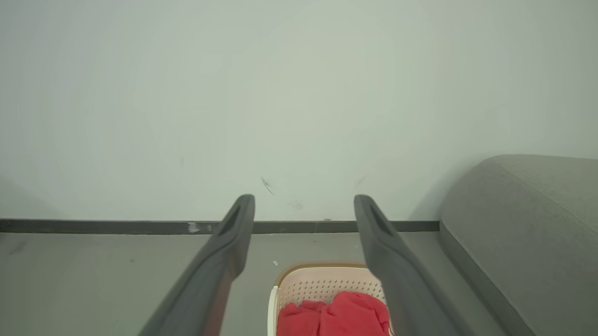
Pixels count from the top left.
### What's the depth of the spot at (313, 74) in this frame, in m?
0.538

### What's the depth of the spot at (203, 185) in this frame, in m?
0.657

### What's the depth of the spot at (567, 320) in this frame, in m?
0.402

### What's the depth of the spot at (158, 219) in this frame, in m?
0.698

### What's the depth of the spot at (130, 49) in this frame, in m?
0.475

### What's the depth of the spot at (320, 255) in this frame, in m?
0.715

